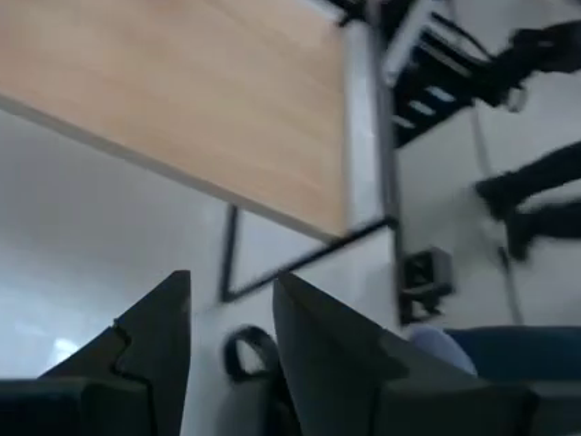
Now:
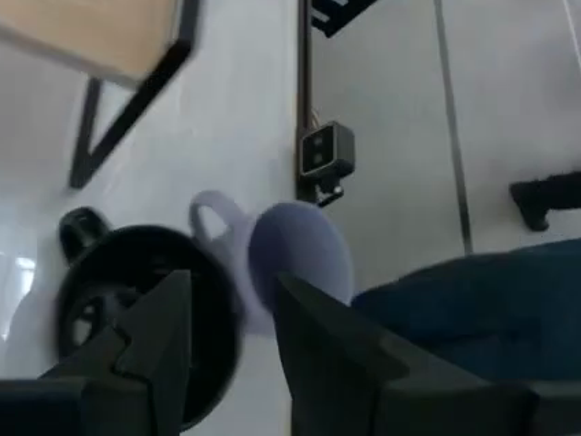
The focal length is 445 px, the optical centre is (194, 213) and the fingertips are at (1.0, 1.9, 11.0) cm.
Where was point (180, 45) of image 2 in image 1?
[388, 219]
